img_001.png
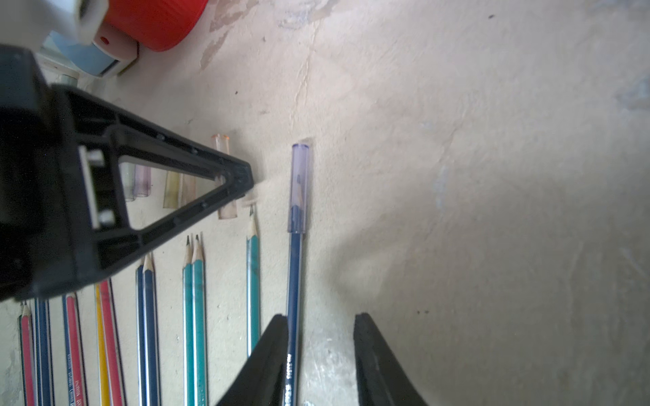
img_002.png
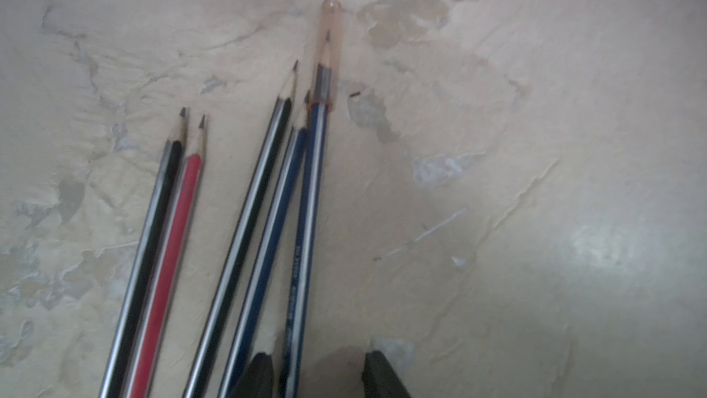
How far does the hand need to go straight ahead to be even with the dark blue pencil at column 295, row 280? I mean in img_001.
3.3 centimeters
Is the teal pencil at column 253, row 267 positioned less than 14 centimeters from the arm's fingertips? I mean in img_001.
yes
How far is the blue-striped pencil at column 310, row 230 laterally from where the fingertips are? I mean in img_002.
0.4 centimeters left
